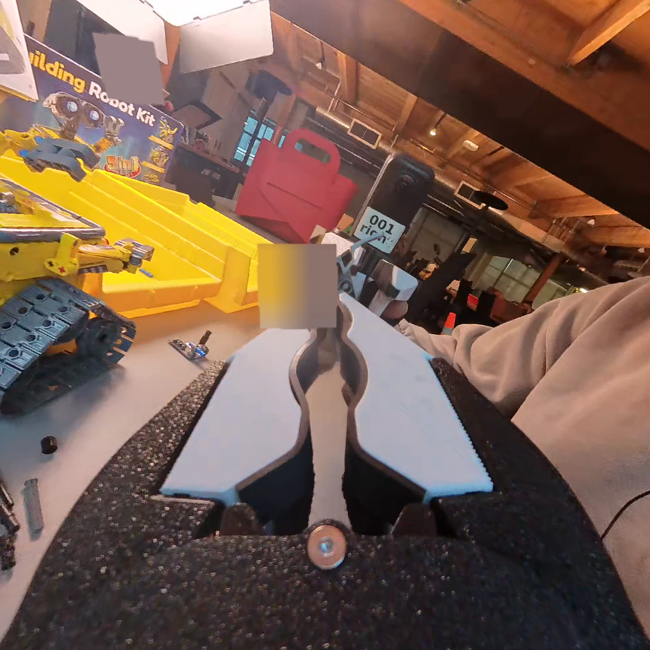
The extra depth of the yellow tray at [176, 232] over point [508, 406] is 12.1 centimetres.
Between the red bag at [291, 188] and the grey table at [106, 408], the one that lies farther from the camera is the red bag.
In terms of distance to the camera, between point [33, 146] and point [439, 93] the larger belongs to point [439, 93].
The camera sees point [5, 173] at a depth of 46.2 centimetres.
